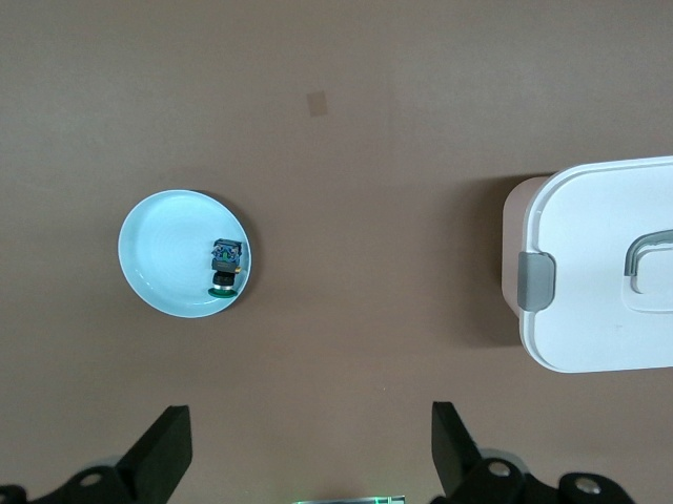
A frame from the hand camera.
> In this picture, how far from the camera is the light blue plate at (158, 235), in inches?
22.6 in.
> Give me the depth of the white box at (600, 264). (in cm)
42.8 cm.
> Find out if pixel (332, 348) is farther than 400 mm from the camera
Yes.
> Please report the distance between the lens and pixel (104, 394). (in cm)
64.2 cm.
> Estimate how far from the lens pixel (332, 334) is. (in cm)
61.5 cm.
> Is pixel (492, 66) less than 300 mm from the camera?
No.
